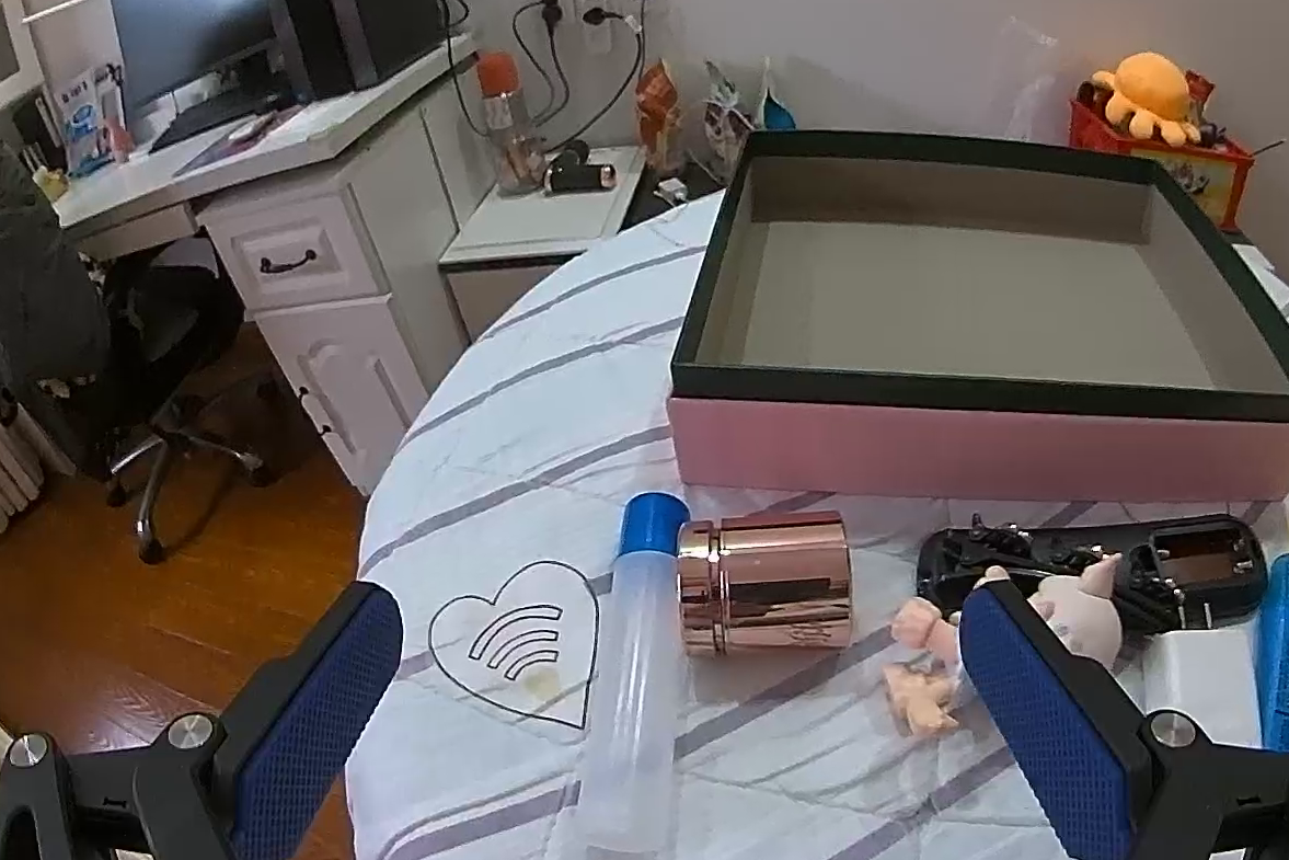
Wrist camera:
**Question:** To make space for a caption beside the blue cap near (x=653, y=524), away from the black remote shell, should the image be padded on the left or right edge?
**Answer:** Left.

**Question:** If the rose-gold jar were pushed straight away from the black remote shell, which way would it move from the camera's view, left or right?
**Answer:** Left.

